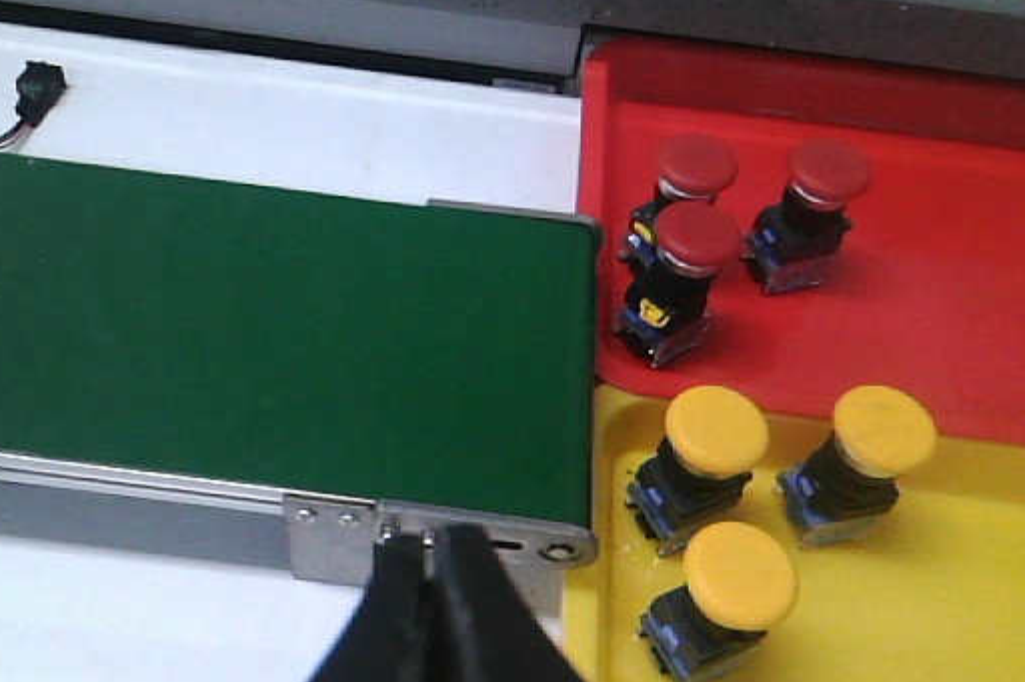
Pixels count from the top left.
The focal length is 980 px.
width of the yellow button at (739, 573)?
36 millimeters
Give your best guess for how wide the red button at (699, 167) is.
35 millimeters
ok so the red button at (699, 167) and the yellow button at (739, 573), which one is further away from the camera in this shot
The red button
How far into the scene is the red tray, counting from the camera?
509 millimeters
